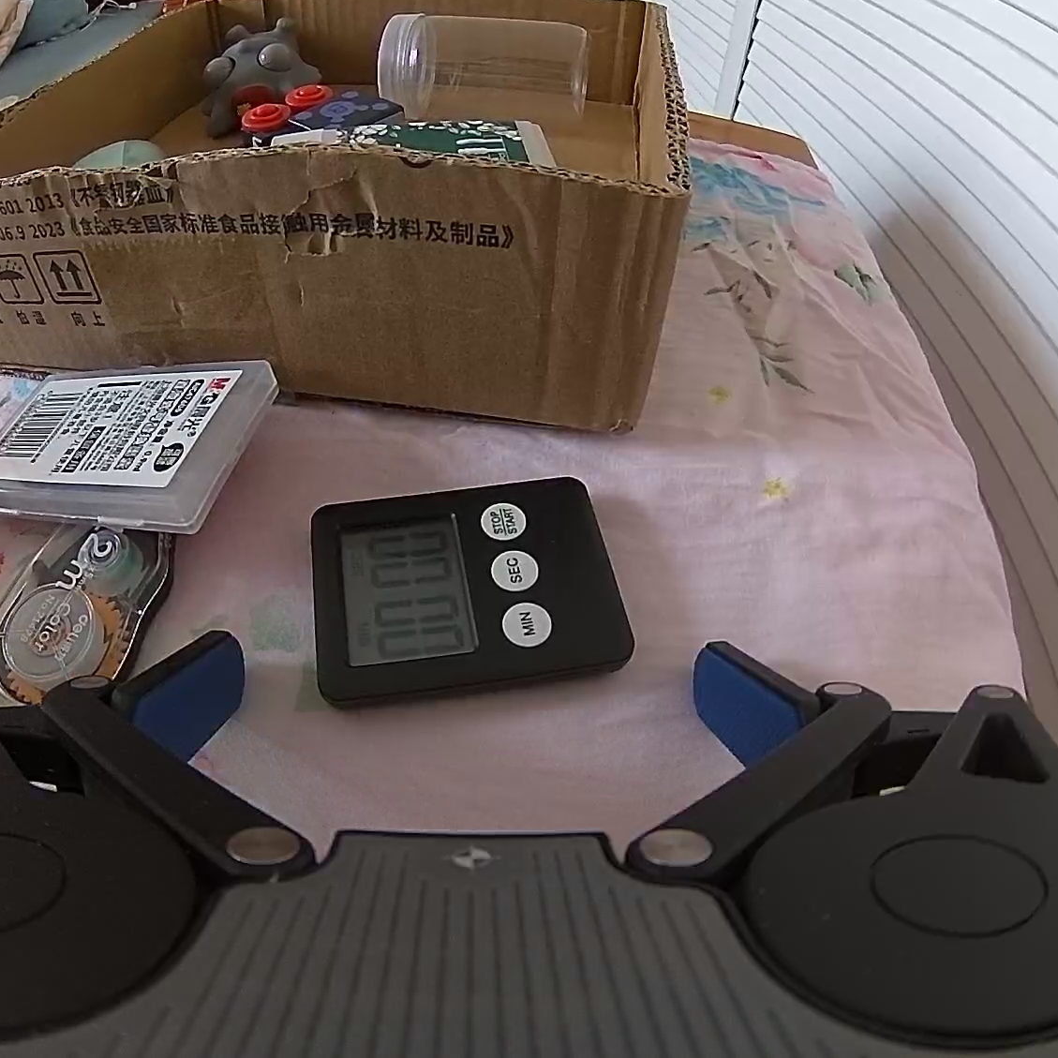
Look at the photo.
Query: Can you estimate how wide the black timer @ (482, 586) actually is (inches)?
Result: 2.7
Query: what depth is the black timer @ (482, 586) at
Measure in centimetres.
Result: 15.5
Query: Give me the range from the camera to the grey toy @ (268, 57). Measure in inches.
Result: 10.8
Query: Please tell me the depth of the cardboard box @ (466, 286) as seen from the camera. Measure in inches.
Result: 6.1
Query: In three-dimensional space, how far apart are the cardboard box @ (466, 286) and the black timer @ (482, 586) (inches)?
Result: 2.7
